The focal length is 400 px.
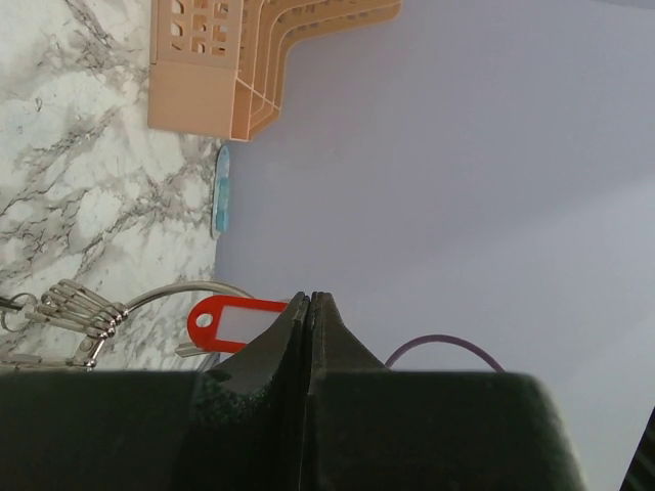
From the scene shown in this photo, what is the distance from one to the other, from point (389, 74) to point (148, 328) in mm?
571

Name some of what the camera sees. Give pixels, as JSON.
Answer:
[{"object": "keyring", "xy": [185, 291]}, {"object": "red tag", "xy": [230, 322]}]

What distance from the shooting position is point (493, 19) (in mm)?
684

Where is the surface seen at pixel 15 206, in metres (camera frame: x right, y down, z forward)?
(-0.205, -0.029, 0.258)

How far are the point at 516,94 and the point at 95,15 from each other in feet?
2.136

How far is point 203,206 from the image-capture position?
0.640 meters

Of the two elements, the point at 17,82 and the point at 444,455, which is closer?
the point at 444,455

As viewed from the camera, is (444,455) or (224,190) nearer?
(444,455)

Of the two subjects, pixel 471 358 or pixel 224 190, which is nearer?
pixel 224 190

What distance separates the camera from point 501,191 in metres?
0.734

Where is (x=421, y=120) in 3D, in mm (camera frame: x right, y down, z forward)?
(162, -236, 723)

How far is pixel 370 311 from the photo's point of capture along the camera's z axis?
2.604ft

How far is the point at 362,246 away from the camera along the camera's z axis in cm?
77.3

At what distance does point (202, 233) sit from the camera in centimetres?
65.4

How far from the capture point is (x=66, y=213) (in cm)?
30.8

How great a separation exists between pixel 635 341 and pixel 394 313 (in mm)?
468

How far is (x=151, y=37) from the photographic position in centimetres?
39.7

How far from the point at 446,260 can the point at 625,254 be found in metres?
0.330
